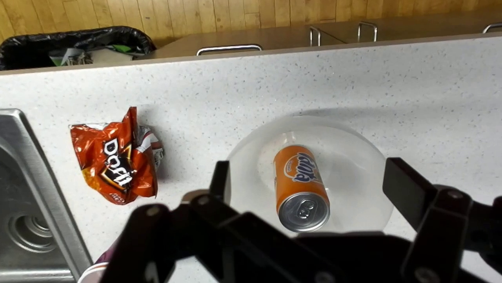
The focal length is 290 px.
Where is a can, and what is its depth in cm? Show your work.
Location: (302, 199)
Opposite edges: (275, 189), (324, 186)
Size in pixels = √((324 - 275)² + (189 - 186)²) = 49 px
Physical size ≈ 5.3 cm
Depth = focal length · physical size / size in pixels = 290 · 5.3 / 49 = 31.4 cm
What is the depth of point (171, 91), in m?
0.35
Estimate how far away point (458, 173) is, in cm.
39.5
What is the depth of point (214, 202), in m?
0.11
